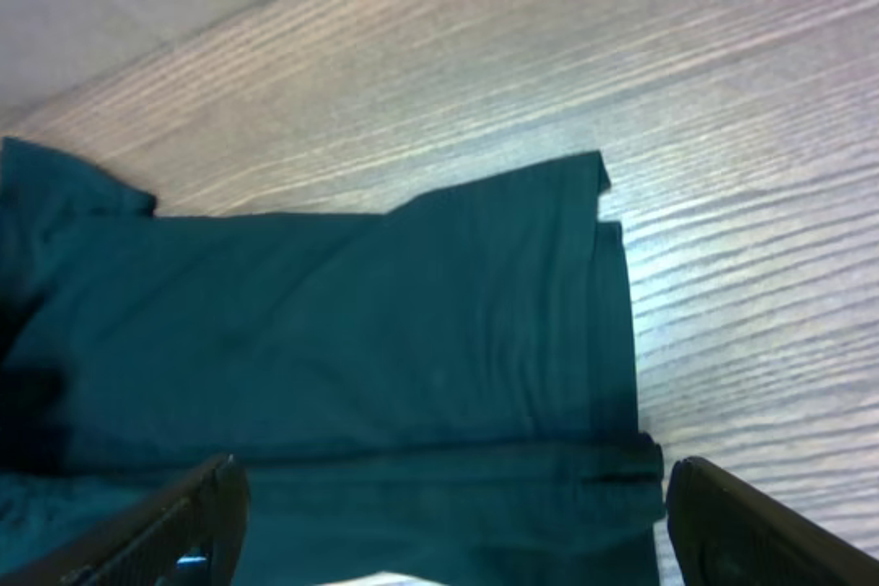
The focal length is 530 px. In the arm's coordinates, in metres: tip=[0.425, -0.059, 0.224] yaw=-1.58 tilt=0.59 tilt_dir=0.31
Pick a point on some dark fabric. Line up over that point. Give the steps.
Dark fabric: at (389, 352)
Spot straight below the gripper: (537, 398)
Gap right in the image: about -0.094 m
Gap up in the image: about 0.028 m
Image right, in the arm's axes = (cos(yaw), sin(yaw)) = (cos(-1.58), sin(-1.58)) = (-0.009, -1.000)
Image up, in the arm's axes = (-sin(yaw), cos(yaw)) = (1.000, -0.009)
Move = gap right * image right + gap up * image up = -0.094 * (-0.009, -1.000) + 0.028 * (1.000, -0.009) = (0.029, 0.094) m
New position = tip + move = (0.425, -0.059) + (0.029, 0.094) = (0.454, 0.035) m
Distance to move = sqrt(0.029^2 + 0.094^2) = 0.098 m
Lined up already (within 0.02 m)? 0.098 >= 0.02, so no
